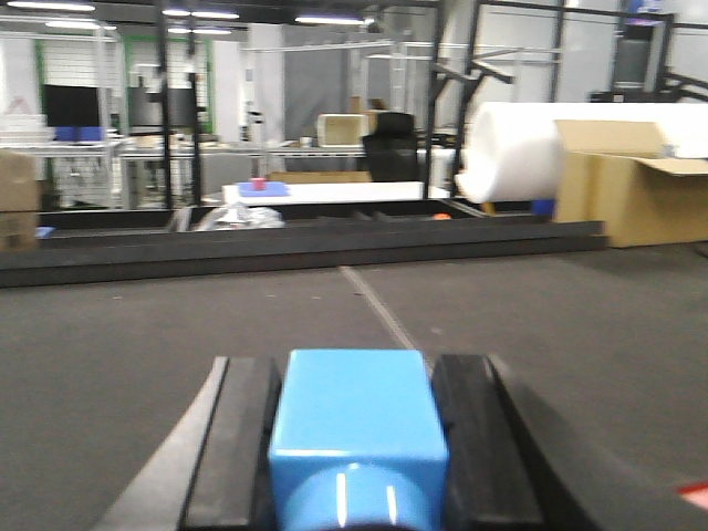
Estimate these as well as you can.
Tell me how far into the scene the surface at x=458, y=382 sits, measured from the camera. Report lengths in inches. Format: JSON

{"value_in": 4.0}

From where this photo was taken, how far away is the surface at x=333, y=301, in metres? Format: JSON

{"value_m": 1.067}

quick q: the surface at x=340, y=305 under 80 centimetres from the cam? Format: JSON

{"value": false}

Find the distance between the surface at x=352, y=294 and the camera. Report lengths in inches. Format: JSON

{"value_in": 43.8}

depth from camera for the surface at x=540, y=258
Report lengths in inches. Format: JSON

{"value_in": 55.9}

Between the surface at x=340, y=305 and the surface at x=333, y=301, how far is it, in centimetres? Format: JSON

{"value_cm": 2.4}

